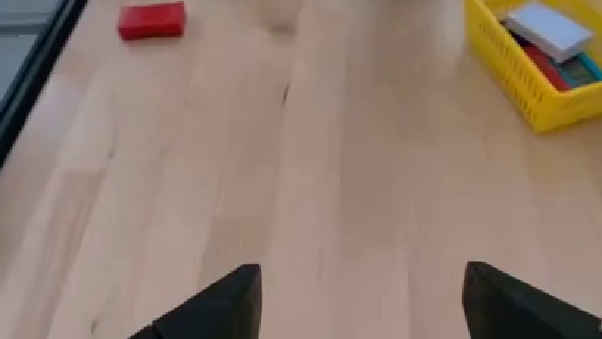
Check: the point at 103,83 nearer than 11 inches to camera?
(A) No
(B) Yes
A
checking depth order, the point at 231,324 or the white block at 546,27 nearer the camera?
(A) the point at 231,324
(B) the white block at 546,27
A
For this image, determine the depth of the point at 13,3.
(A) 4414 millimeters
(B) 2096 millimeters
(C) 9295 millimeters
B
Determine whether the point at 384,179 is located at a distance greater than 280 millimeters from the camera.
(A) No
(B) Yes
B
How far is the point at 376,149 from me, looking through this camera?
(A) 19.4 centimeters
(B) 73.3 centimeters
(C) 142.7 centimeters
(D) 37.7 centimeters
D
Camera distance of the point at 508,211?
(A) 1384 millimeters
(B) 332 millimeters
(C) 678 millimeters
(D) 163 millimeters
B
